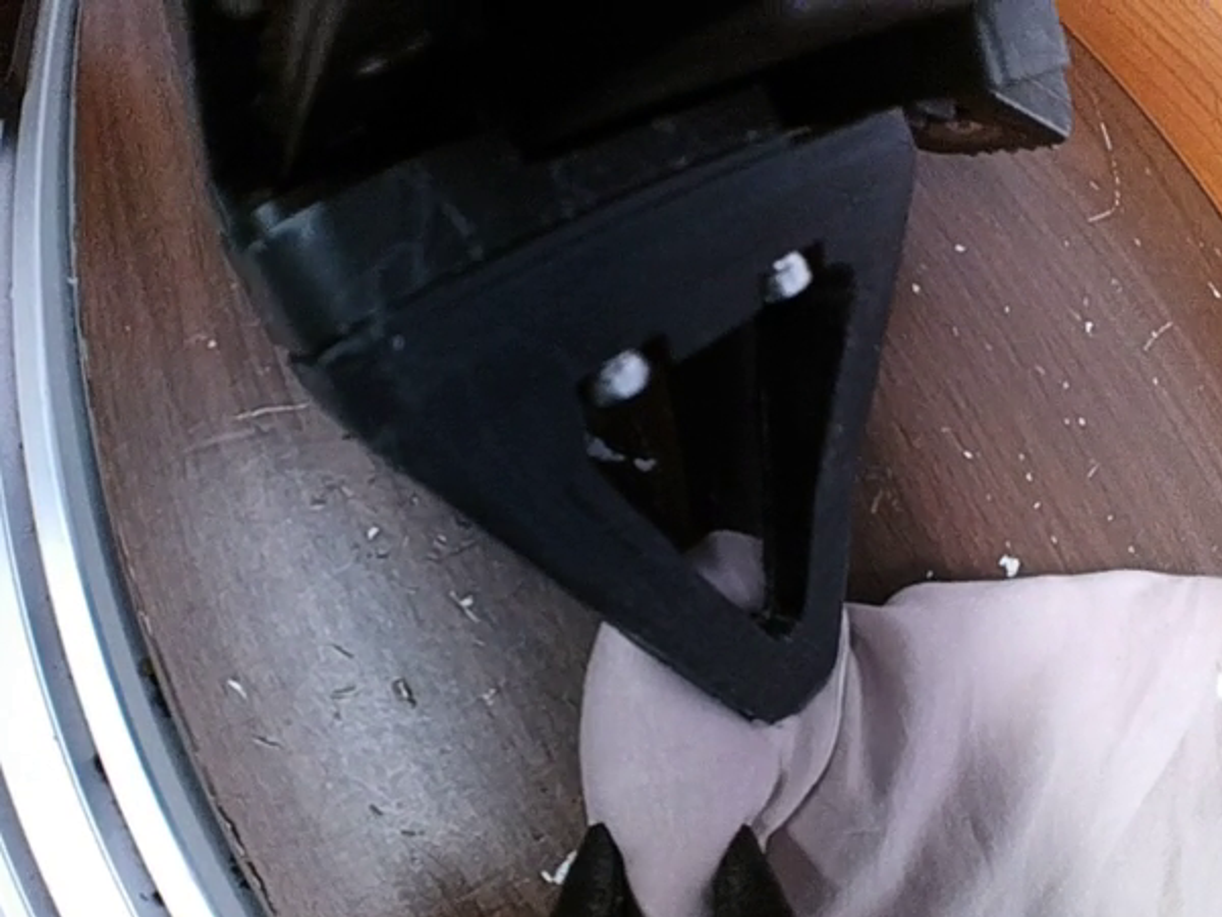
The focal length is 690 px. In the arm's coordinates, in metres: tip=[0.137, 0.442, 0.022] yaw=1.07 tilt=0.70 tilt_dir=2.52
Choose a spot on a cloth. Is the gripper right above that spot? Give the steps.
Cloth: at (1025, 783)
Going straight down, the gripper lands at: (672, 855)
Offset right in the picture ≈ 0.067 m
Offset up in the picture ≈ 0.002 m
Picture right, in the arm's axes = (cos(yaw), sin(yaw)) = (cos(1.07), sin(1.07)) = (0.480, 0.877)
Picture up, in the arm's axes = (-sin(yaw), cos(yaw)) = (-0.877, 0.480)
Move = offset right × picture right + offset up × picture up = 0.067 × (0.480, 0.877) + 0.002 × (-0.877, 0.480) = (0.030, 0.060) m
New position = tip + move = (0.137, 0.442) + (0.030, 0.060) = (0.167, 0.502) m
Length of the move = √(0.030² + 0.060²) = 0.067 m
Lined up (within 0.02 m)? 0.067 ≥ 0.02, so no
